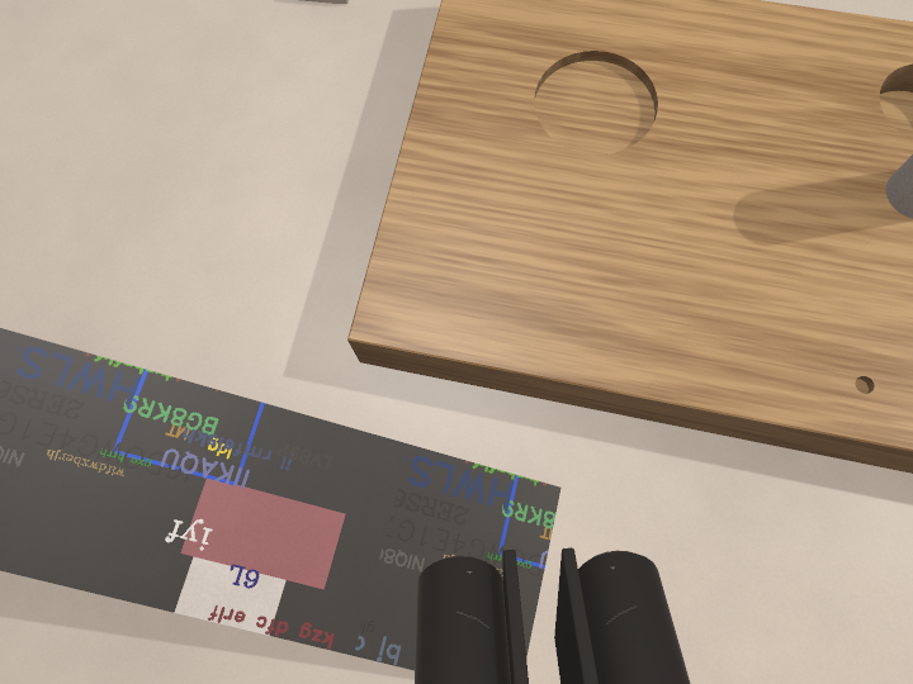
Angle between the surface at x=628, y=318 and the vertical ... 90 degrees
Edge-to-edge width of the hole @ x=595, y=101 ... 4.0 cm
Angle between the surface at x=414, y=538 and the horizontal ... 15 degrees
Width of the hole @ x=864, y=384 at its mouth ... 0.5 cm
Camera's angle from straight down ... 19 degrees
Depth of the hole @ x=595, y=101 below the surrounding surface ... 0.5 cm
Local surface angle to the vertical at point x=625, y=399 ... 2 degrees
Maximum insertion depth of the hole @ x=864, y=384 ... 0.3 cm
